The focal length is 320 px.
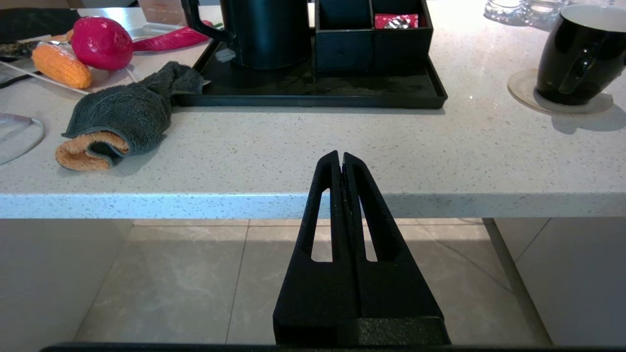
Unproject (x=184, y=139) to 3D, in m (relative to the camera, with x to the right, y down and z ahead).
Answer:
(-0.160, -0.049, 0.387)

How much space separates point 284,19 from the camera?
1.498ft

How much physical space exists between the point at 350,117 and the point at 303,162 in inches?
4.03

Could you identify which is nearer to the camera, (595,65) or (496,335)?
(595,65)

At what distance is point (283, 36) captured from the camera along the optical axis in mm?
472

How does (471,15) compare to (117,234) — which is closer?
(471,15)

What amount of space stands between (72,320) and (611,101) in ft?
5.275

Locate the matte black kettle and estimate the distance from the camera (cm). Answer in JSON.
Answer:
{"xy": [266, 34], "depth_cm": 46.3}

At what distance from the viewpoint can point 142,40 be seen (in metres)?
0.565

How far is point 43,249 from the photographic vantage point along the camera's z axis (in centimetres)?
104.8

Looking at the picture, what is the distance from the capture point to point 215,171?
347mm

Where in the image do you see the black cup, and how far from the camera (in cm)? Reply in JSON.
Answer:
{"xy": [577, 53], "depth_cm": 35.9}

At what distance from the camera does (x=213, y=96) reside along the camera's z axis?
424mm

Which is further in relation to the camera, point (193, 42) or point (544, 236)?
point (544, 236)

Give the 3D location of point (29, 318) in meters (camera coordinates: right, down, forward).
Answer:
(-0.910, 0.442, 1.003)

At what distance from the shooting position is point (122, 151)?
13.53 inches

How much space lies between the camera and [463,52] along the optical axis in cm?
52.9

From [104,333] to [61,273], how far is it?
0.274 m

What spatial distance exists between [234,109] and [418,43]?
275mm
